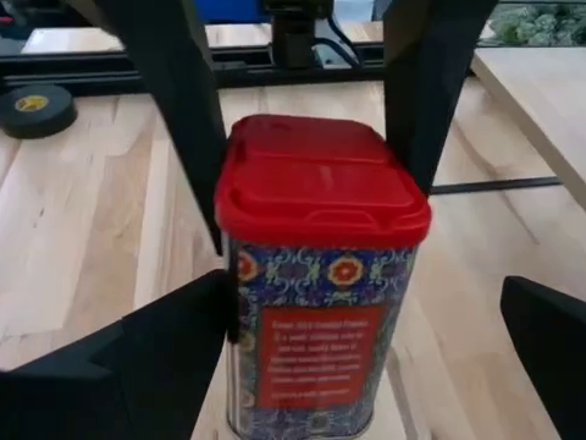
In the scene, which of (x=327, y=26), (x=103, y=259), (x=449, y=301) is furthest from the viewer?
(x=327, y=26)

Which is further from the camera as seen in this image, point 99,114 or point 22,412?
point 99,114

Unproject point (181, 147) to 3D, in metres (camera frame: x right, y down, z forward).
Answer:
(-0.027, -0.018, 0.100)

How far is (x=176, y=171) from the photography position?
41.6 cm

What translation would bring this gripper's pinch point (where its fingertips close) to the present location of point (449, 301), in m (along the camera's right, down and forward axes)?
(0.108, 0.047, 0.206)

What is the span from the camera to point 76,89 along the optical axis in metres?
0.497

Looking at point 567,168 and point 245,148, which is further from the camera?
point 567,168

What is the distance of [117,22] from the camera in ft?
0.291

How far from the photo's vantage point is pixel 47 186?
40.2cm

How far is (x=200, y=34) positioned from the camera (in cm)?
9.7

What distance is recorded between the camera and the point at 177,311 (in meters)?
0.082

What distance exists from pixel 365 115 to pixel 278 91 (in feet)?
0.388

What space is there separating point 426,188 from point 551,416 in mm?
61

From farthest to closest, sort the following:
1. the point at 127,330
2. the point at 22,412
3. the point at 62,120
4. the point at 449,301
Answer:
the point at 62,120 → the point at 449,301 → the point at 127,330 → the point at 22,412

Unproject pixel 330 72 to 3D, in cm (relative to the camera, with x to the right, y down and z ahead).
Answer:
(5.0, -19.5, 52.3)

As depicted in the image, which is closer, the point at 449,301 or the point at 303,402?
the point at 303,402

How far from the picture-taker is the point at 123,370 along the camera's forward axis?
0.207 ft

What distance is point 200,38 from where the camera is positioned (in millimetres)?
97

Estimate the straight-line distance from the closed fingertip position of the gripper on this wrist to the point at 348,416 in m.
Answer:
0.037

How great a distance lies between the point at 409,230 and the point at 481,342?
257 millimetres

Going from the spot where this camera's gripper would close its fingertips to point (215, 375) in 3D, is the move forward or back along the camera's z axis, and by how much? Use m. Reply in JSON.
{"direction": "forward", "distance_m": 0.172}

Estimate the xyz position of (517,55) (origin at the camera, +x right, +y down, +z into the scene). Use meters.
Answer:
(0.172, -0.126, 0.288)

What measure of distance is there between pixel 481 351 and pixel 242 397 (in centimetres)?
24.2

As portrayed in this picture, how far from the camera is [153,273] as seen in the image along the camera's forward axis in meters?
0.336

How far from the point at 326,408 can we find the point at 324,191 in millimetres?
63

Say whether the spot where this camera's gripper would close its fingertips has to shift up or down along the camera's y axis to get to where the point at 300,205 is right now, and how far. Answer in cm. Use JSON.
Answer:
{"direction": "up", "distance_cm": 2.2}

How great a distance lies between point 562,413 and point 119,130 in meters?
0.479
